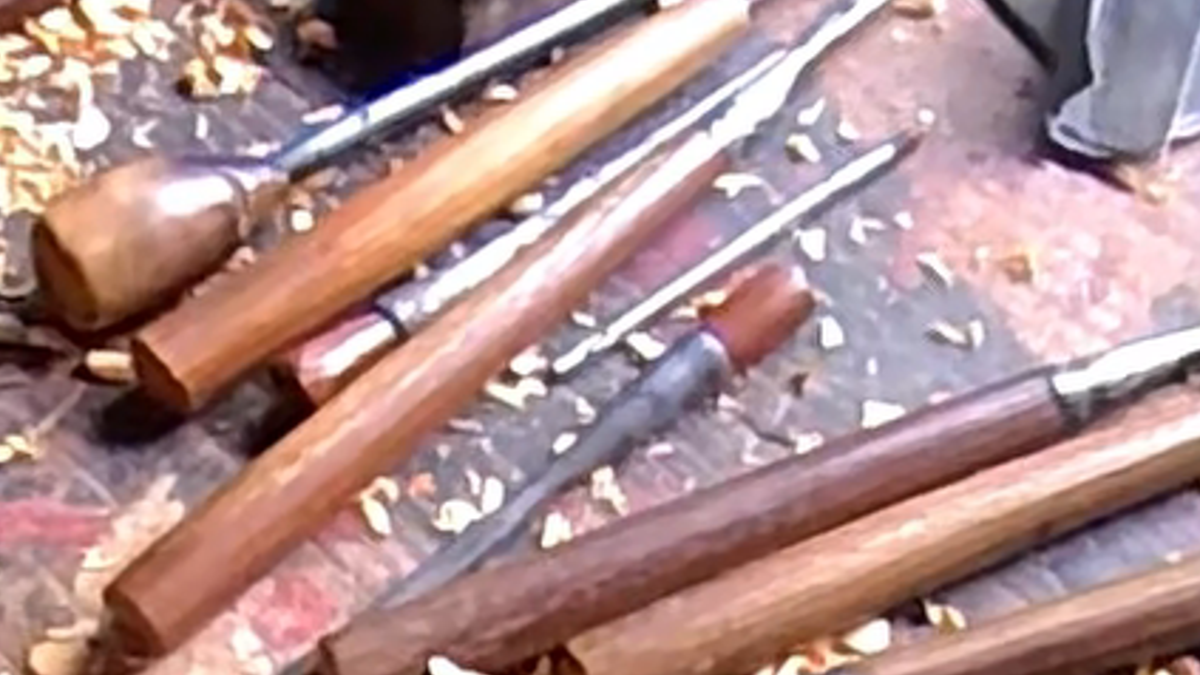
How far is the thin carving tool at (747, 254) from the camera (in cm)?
41.3
